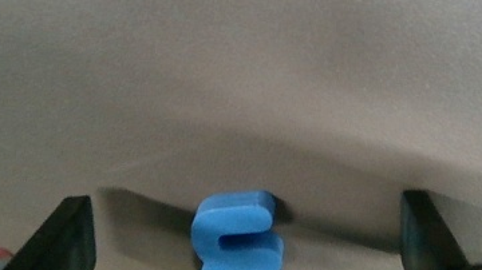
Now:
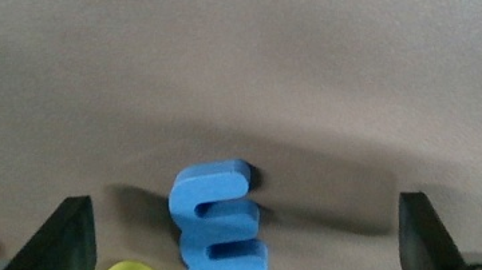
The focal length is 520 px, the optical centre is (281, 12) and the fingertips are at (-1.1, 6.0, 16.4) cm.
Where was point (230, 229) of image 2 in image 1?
[253, 262]
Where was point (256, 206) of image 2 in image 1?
[280, 239]
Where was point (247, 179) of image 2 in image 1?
[271, 213]
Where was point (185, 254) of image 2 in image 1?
out of view
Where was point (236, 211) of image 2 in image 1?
[259, 245]
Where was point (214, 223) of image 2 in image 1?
[237, 256]
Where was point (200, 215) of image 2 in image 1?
[222, 248]
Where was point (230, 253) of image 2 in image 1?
out of view
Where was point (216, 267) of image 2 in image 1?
out of view
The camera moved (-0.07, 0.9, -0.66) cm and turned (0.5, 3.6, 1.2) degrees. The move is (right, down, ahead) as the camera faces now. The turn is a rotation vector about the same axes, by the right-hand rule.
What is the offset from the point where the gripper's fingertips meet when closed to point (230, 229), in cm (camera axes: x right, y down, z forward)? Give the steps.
Same point in image 1: (253, 262)
Lens distortion: small
With the camera's turn undone = (253, 262) rotated by (-0.5, -3.6, -1.2) degrees = (225, 270)
Shift in y = 270 - 229 = 41 px
Pixels from centre = 270 - 12 = 258 px
Depth = (focal length * move down - pixels from centre * move ahead) / shift = (520 * 0.9 - 258 * (-0.66)) / 41 = (468 - (-170.28)) / 41 = 638.28 / 41 = 15.6 cm
Right of the camera = (x - centre x) * depth / focal length = (230 - 281) * 15.6 / 520 = -1.5 cm
Down from the camera = (y - centre y) * depth / focal length = (229 - 12) * 15.6 / 520 = 6.5 cm
From the fingertips = (right, down, depth) - fingertips = (-1.5, 6.5, 15.6) - (-1.1, 6.0, 16.4) = (-0.4, 0.5, -0.8) cm
If I closed now, would that point be between the fingertips? yes
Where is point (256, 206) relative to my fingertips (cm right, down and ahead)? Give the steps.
Same point in image 1: (280, 239)
Lens distortion: small
With the camera's turn undone = (280, 239) rotated by (-0.5, -3.6, -1.2) degrees = (252, 245)
Shift in y = 245 - 206 = 39 px
Pixels from centre = 245 - 12 = 233 px
Depth = (focal length * move down - pixels from centre * move ahead) / shift = (520 * 0.9 - 233 * (-0.66)) / 39 = (468 - (-153.78)) / 39 = 621.78 / 39 = 15.9 cm
Right of the camera = (x - centre x) * depth / focal length = (256 - 281) * 15.9 / 520 = -0.8 cm
Down from the camera = (y - centre y) * depth / focal length = (206 - 12) * 15.9 / 520 = 5.9 cm
From the fingertips = (right, down, depth) - fingertips = (-0.8, 5.9, 15.9) - (-1.1, 6.0, 16.4) = (0.3, -0.1, -0.5) cm
If I closed now, would that point be between the fingertips? yes
